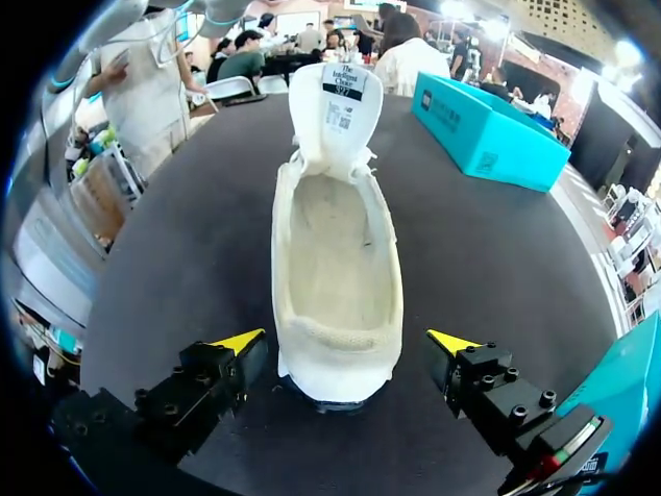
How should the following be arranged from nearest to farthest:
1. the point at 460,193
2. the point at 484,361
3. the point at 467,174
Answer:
1. the point at 484,361
2. the point at 460,193
3. the point at 467,174

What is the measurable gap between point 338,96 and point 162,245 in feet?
0.94

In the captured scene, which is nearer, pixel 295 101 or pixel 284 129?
pixel 295 101

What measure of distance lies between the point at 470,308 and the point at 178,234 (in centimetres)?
37.4

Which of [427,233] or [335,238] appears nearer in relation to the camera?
[335,238]

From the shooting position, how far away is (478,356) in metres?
0.06

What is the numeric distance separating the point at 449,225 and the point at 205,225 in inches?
12.82

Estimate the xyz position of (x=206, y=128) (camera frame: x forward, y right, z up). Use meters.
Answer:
(0.498, -0.366, 0.347)

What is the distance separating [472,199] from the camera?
0.967 ft

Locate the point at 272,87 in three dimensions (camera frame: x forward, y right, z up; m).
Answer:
(1.037, -0.369, 0.974)

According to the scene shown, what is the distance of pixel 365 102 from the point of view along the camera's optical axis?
0.13 metres

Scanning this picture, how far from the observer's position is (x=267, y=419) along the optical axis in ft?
0.44

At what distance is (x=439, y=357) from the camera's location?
80mm

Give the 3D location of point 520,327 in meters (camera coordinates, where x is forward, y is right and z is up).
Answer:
(0.168, 0.216, -0.091)

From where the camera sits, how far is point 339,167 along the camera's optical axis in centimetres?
17.6

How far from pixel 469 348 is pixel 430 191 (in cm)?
28.2

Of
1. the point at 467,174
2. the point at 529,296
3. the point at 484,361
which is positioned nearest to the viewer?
the point at 484,361

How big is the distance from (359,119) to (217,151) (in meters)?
0.38

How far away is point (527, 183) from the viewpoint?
326 mm

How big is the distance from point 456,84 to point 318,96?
0.62 meters

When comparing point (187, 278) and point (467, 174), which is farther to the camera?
point (467, 174)

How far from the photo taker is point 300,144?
0.536 ft

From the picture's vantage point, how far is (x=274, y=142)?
1.297 ft
